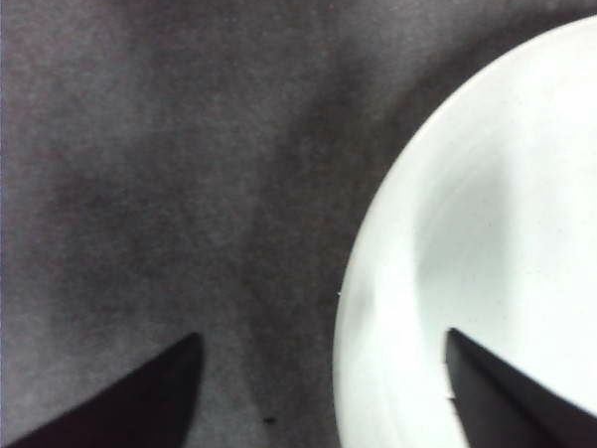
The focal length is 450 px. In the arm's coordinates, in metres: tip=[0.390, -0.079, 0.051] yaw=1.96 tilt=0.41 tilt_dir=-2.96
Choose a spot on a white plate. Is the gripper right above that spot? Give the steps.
White plate: at (498, 234)
Going straight down, the gripper lands at: (327, 339)
Error right in the picture ≈ 0.060 m
Error up in the picture ≈ 0.030 m
Picture right, in the arm's axes = (cos(yaw), sin(yaw)) = (cos(1.96), sin(1.96)) = (-0.379, 0.925)
Picture up, in the arm's axes = (-sin(yaw), cos(yaw)) = (-0.925, -0.379)
Move = error right × picture right + error up × picture up = 0.060 × (-0.379, 0.925) + 0.030 × (-0.925, -0.379) = (-0.050, 0.044) m
New position = tip + move = (0.390, -0.079) + (-0.050, 0.044) = (0.340, -0.035) m
Distance to move = √((-0.050)² + 0.044²) = 0.067 m
Lined up (within 0.02 m)? 0.067 ≥ 0.02, so no
